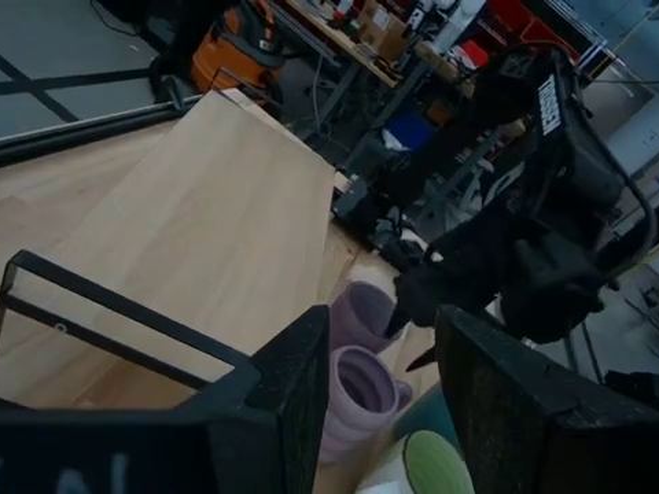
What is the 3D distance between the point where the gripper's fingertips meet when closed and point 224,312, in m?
0.251

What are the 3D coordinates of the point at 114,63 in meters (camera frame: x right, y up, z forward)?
(-1.196, 1.021, 2.518)

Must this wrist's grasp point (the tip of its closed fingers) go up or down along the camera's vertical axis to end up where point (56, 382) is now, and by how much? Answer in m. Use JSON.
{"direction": "down", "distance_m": 0.094}

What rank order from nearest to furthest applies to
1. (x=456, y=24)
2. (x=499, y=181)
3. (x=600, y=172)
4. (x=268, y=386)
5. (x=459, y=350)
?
(x=268, y=386), (x=459, y=350), (x=600, y=172), (x=456, y=24), (x=499, y=181)

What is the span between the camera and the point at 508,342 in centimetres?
8.2

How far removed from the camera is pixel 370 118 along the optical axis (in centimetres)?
344.6

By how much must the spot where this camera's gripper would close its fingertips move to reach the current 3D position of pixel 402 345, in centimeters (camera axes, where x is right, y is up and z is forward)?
(10.0, -13.3, 58.1)

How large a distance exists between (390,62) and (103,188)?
2.698 meters

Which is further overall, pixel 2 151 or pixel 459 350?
pixel 2 151

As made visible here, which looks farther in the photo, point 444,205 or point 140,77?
point 444,205

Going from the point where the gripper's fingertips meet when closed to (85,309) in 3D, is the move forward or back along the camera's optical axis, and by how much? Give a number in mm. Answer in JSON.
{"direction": "forward", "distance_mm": 168}

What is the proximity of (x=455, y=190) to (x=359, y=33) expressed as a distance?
1.252 metres

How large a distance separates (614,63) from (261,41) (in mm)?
3446

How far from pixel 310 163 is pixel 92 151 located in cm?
28.8

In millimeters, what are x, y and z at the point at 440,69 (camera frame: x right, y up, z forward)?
(668, 1073, 2662)

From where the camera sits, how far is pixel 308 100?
3.611 metres

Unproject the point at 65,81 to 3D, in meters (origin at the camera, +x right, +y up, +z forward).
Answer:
(-1.264, 0.792, 2.169)

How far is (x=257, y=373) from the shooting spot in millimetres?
70

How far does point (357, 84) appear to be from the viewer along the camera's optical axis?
342.2 centimetres

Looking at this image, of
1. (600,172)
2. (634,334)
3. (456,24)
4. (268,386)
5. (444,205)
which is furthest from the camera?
(634,334)

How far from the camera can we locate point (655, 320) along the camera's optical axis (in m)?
4.620

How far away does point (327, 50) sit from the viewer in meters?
3.496

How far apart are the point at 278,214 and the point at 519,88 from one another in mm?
340

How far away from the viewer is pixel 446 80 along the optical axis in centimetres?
271.4

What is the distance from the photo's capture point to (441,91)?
9.492ft

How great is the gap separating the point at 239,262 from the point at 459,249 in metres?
0.212

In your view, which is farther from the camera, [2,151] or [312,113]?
[312,113]
